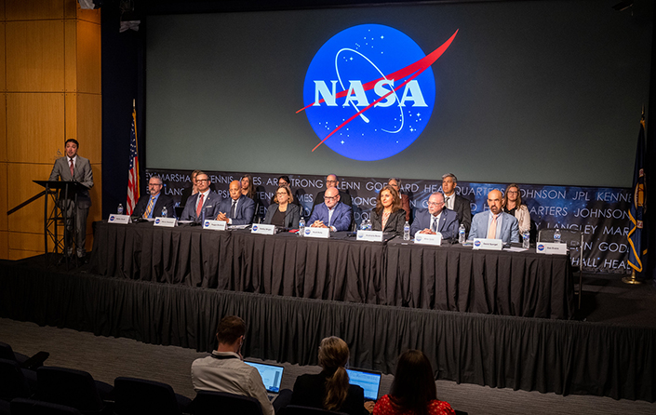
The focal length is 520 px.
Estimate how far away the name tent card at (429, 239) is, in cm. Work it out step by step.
Edges: (414, 237), (441, 239)
True size ≈ 24.2 cm
Size in the image = √((441 - 414)² + (239 - 237)²) = 27 px
Distance from the camera = focal length × true size / size in the image = 520 × 24.2 / 27 = 466.1 cm
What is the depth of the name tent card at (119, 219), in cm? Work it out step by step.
Edges: (108, 218), (131, 220)
True size ≈ 23.4 cm
Size in the image = √((131 - 108)² + (220 - 218)²) = 23 px
Distance from the camera = focal length × true size / size in the image = 520 × 23.4 / 23 = 529.0 cm
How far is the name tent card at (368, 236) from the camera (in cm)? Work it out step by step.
Edges: (356, 235), (383, 236)
True size ≈ 24.3 cm
Size in the image = √((383 - 356)² + (236 - 235)²) = 27 px
Distance from the camera = focal length × true size / size in the image = 520 × 24.3 / 27 = 468.0 cm
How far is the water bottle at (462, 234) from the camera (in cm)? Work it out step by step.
Edges: (462, 223), (461, 244)
True size ≈ 18.4 cm
Size in the image = √((462 - 461)² + (244 - 223)²) = 21 px
Distance from the camera = focal length × true size / size in the image = 520 × 18.4 / 21 = 455.6 cm
